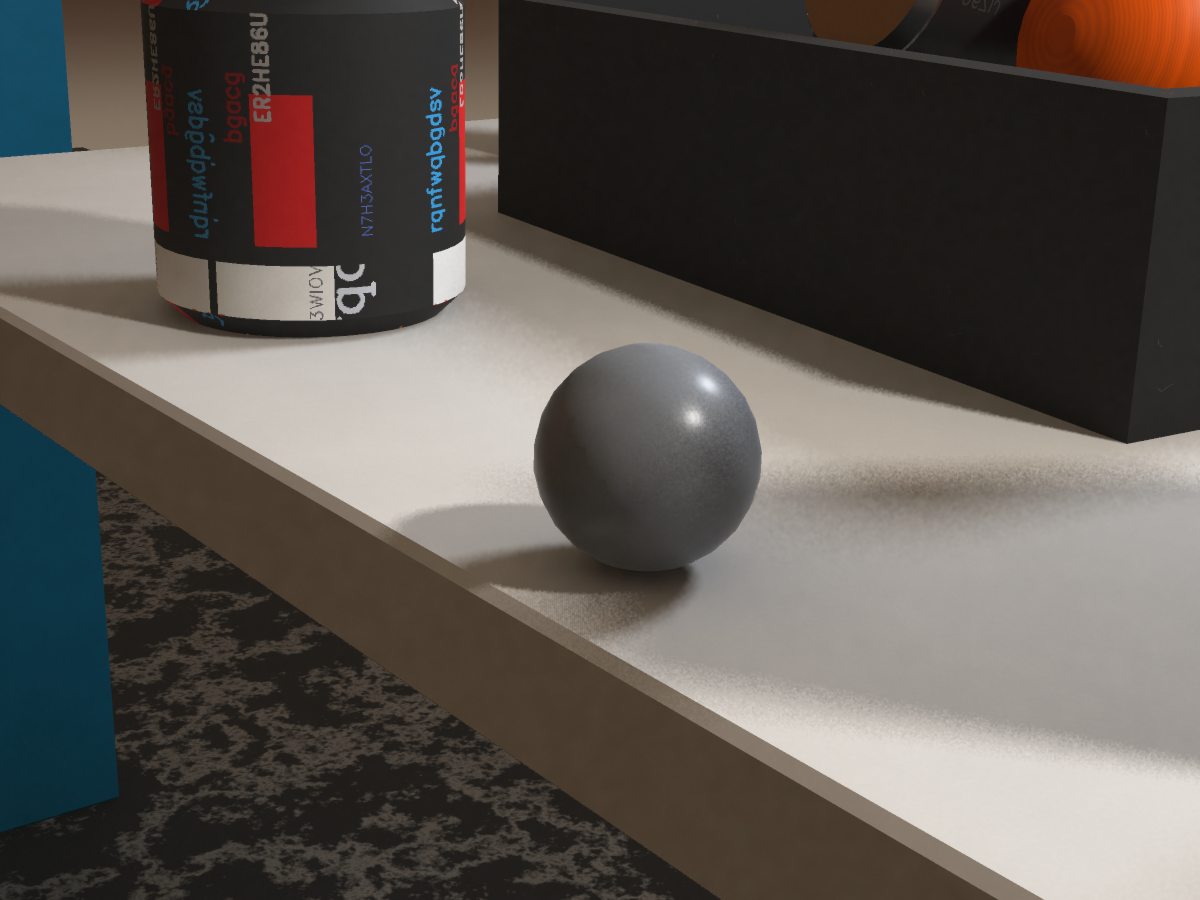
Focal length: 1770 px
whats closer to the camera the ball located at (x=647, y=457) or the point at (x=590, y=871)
Looks like the ball located at (x=647, y=457).
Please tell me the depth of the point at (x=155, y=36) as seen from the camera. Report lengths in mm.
449 millimetres from the camera.
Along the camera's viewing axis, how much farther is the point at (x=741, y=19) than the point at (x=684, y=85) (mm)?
Something like 129 millimetres.
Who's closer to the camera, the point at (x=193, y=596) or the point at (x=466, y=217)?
Should be the point at (x=466, y=217).
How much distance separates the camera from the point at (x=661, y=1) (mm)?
Depth: 629 millimetres.
